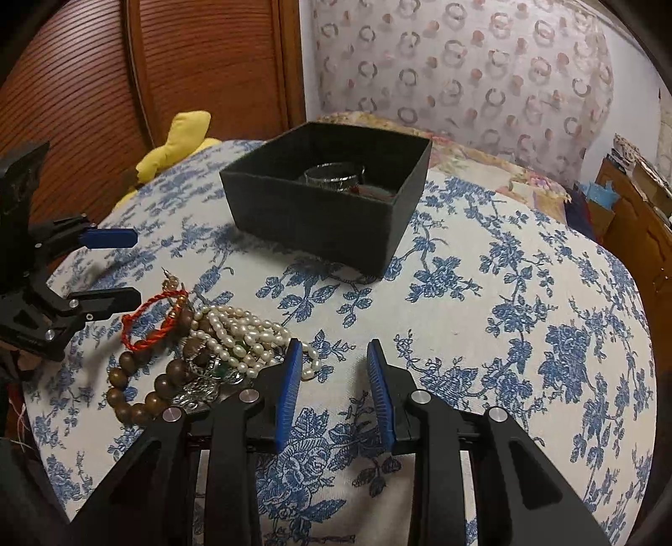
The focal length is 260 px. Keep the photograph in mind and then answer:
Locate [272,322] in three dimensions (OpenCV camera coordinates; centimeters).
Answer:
(-3.4, 2.1, 13.7)

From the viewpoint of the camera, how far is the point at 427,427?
0.063m

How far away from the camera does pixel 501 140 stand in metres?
1.386

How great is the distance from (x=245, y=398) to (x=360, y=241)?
10.7 centimetres

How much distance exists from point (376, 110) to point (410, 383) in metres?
2.179

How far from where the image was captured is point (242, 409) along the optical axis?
0.226 feet

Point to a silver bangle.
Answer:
(334, 177)

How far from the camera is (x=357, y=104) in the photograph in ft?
5.736

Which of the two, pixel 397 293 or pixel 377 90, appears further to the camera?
pixel 377 90

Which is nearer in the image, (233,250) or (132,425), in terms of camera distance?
(132,425)

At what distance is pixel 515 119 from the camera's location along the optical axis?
3.967 feet

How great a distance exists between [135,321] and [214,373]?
4.00 inches

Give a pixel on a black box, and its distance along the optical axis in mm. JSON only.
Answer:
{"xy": [311, 219], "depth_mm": 156}

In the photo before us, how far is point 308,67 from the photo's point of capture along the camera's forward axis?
5.242ft

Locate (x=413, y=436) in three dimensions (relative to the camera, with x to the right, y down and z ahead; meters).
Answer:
(0.023, 0.044, 0.063)

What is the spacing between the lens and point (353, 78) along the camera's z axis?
62.04 inches

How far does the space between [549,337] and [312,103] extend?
2.396 metres

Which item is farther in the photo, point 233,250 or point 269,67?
point 269,67

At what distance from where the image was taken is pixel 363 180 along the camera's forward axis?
24.2 cm
